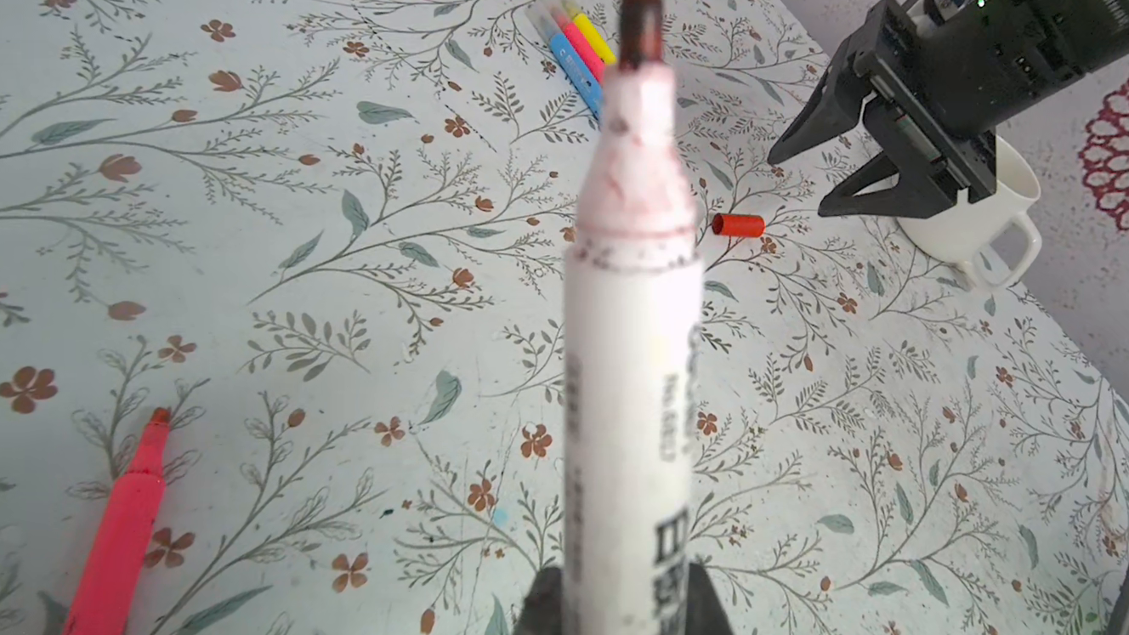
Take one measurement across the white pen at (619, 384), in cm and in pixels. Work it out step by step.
Real span: about 1.4 cm
Edges: (566, 384), (691, 384)
Span in pixels = 691 - 566 = 125 px
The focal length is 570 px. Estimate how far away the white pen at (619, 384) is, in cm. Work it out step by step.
Distance from the camera = focal length * real span / span in pixels = 570 * 1.4 / 125 = 6.4 cm
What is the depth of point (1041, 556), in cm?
39.2
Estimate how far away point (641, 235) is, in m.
0.059
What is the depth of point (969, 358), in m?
0.479
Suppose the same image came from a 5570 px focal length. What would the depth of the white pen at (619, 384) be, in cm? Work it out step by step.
Distance from the camera = focal length * real span / span in pixels = 5570 * 1.4 / 125 = 62.4 cm
